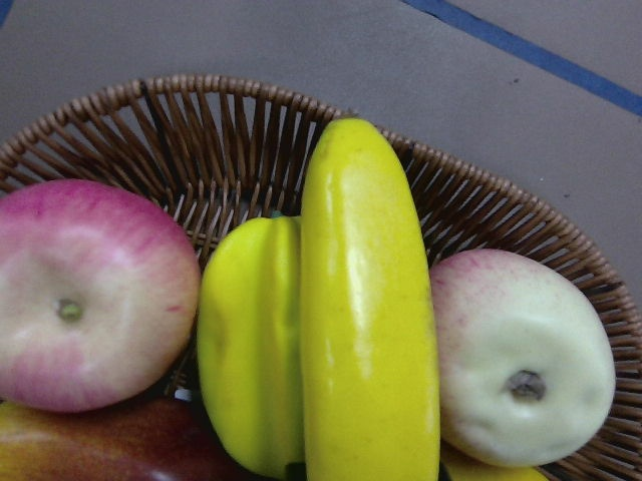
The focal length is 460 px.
Estimate, in the real 3D scene, the distance from the spot at pixel column 525, row 27 to the spot at pixel column 177, row 467. Use cm.
They're about 24.9 centimetres apart.
Does the spot at pixel column 525, row 27 appear deeper in the image than the spot at pixel column 560, row 414? Reply YES or NO.
YES.
From where the camera stands, is the spot at pixel column 50, row 75 or the spot at pixel column 266, row 288 closer?
The spot at pixel column 266, row 288 is closer to the camera.
what is distance of the spot at pixel column 580, row 442 to the camera
Use cm.
I'd say 15.7 centimetres.
If I drew a straight line from the spot at pixel column 491, row 180 to the spot at pixel column 50, row 75, how long would it be? Use cm.
It comes to 20.5 centimetres.
